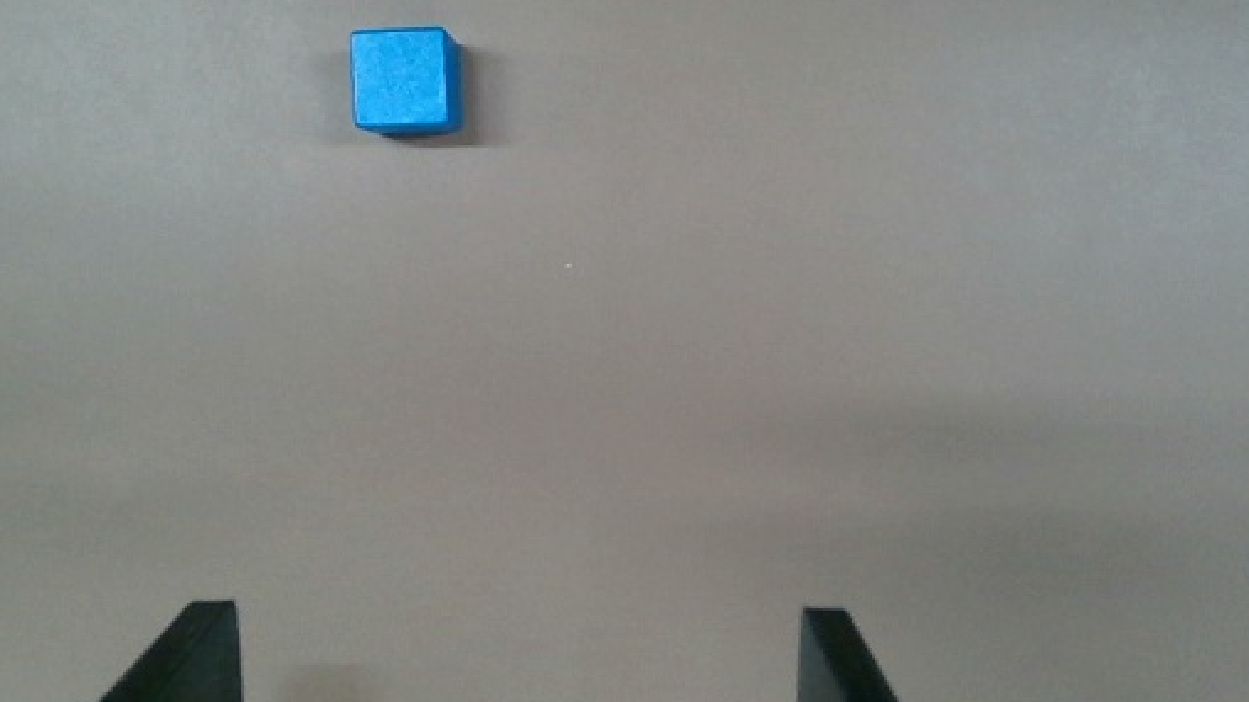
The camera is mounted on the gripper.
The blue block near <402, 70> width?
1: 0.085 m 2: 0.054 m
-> 2
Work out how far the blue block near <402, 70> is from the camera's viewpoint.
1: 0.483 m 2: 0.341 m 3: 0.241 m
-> 1
